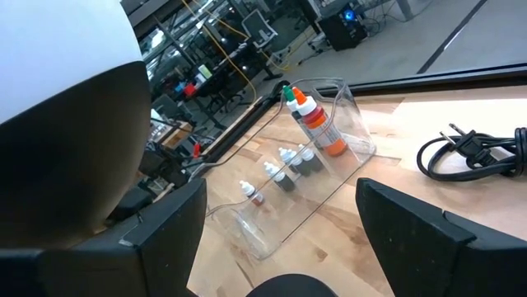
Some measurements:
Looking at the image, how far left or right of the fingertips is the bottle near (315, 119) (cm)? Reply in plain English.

It's 6.4cm to the right.

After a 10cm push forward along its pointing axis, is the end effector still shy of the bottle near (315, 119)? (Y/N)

Y

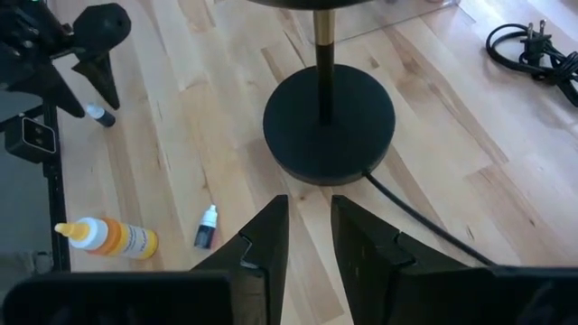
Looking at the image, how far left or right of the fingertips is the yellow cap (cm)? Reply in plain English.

It's 19.0cm to the left.

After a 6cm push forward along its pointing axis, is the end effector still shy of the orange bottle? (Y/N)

Y

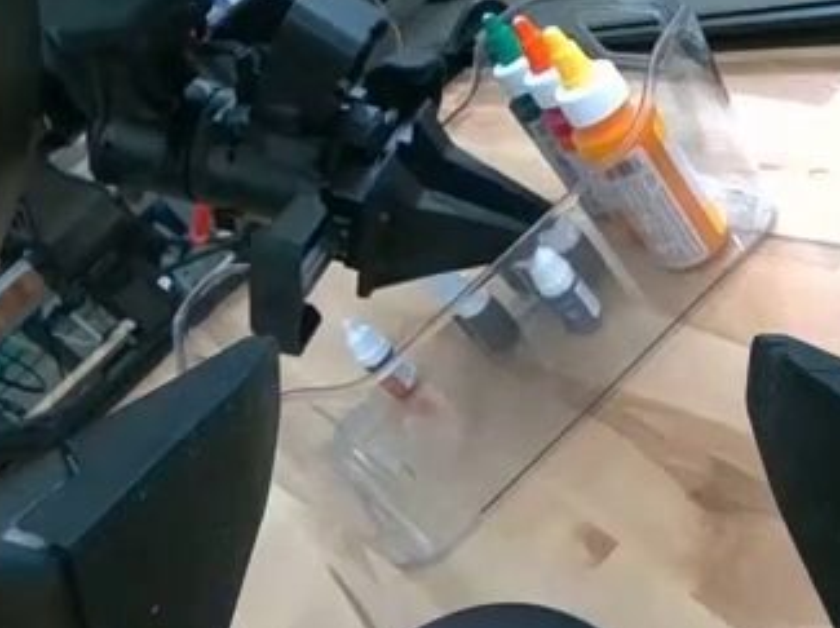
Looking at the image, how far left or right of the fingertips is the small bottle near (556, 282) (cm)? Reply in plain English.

It's 3.3cm to the right.

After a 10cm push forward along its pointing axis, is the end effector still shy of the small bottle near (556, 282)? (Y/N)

Y

